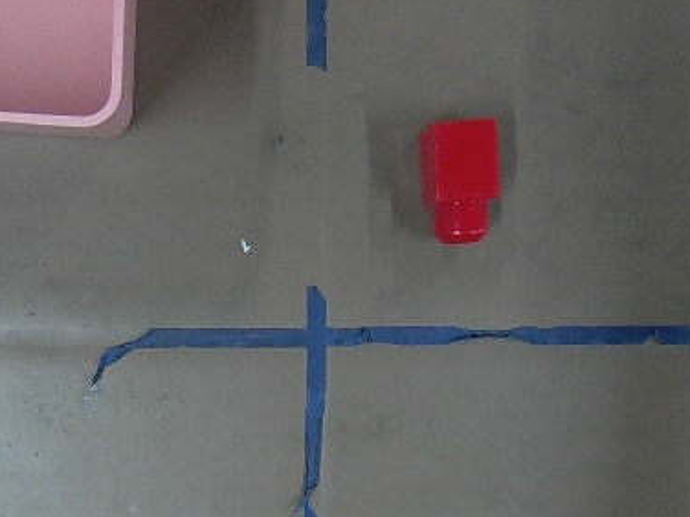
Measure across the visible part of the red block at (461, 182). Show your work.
Physical span ≈ 5.9 cm
Opposite edges: (458, 120), (464, 243)
Span in the image = √((464 − 458)² + (243 − 120)²) = 123 px
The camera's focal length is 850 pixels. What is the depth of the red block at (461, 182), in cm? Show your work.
Distance = focal length × physical span ÷ span in the image = 850 × 5.9 ÷ 123 = 40.8 cm
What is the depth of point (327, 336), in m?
0.448
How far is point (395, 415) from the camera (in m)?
0.456
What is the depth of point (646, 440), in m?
0.462
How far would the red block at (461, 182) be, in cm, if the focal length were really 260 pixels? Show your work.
Distance = focal length × physical span ÷ span in the image = 260 × 5.9 ÷ 123 = 12.5 cm
